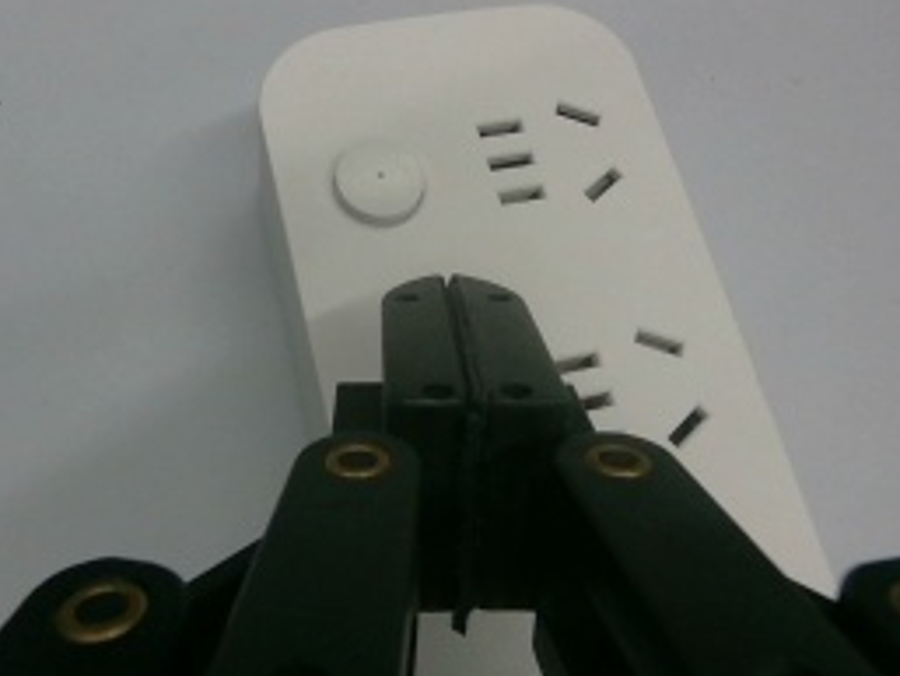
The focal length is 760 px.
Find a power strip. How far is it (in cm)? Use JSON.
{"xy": [467, 141], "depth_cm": 12.7}
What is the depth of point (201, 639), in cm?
6.4
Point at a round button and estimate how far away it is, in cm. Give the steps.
Location: (379, 176)
Edge pixels: (334, 182), (421, 182)
Size in pixels = 421 - 334 = 87 px
Actual size ≈ 1.4 cm
Distance from the camera = focal length × actual size / size in pixels = 760 × 1.4 / 87 = 12.2 cm
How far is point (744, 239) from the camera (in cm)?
16.3
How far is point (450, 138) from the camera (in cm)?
12.7
